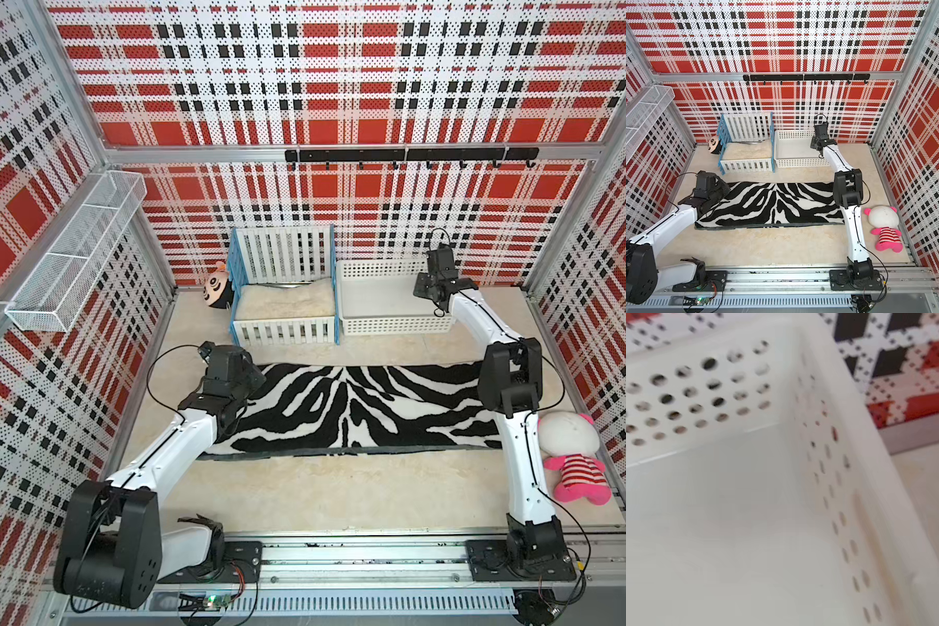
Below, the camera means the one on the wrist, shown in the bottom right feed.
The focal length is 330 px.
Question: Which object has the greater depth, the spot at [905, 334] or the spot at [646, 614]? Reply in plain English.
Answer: Between the spot at [905, 334] and the spot at [646, 614], the object deeper in the scene is the spot at [905, 334].

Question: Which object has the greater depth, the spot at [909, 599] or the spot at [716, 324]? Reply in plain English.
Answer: Between the spot at [909, 599] and the spot at [716, 324], the object deeper in the scene is the spot at [716, 324].

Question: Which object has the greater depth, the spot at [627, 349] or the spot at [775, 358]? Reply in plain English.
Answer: Between the spot at [627, 349] and the spot at [775, 358], the object deeper in the scene is the spot at [775, 358].

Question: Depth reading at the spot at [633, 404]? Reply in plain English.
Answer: The camera is separated from the spot at [633, 404] by 19.7cm.

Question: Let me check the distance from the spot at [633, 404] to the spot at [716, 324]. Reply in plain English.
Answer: The actual distance between the spot at [633, 404] and the spot at [716, 324] is close to 6.8cm.

